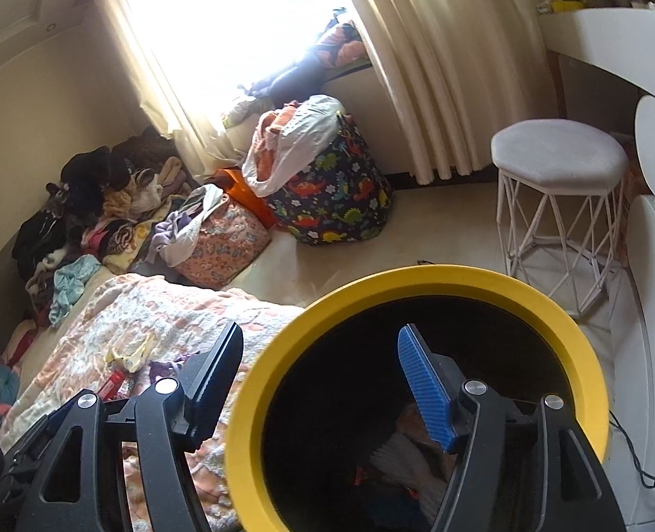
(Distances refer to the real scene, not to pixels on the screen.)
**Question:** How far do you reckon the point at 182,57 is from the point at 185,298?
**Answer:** Straight line: 62.3 inches.

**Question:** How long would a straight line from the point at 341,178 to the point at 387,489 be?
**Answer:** About 39.0 inches.

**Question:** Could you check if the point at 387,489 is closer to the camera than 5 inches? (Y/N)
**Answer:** N

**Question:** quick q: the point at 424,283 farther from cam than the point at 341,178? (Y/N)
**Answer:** N

